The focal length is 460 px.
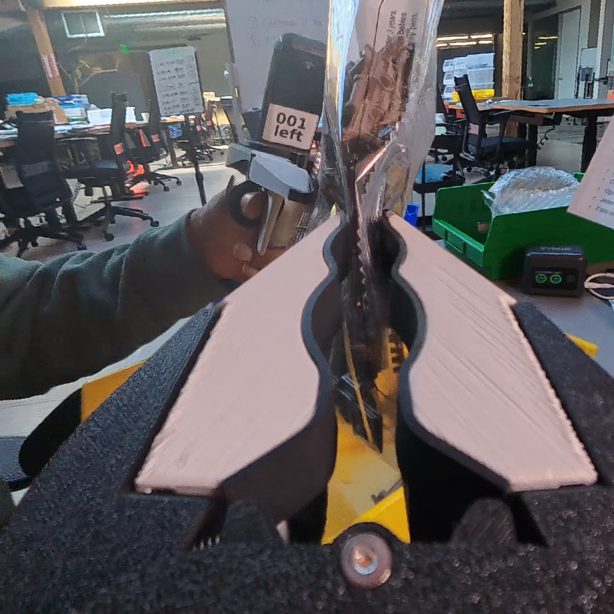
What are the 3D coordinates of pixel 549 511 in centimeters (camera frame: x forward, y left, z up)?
(5.9, -3.2, -2.6)

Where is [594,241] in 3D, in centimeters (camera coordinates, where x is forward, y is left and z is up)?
(62.7, -43.1, 9.9)

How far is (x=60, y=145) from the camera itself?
3945 millimetres

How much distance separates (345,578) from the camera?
0.054 meters

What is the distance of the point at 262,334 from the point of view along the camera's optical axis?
9.1 cm

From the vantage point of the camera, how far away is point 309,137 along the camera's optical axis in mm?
359

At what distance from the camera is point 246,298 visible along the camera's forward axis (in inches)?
3.97

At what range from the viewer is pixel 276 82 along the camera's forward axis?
0.332m

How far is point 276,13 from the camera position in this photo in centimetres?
224.1

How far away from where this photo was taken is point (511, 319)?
88 mm

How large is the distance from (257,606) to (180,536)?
1.5 centimetres

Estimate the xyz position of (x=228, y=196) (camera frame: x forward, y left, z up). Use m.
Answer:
(0.331, 0.052, 0.080)

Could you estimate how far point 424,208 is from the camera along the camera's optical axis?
319.1 centimetres
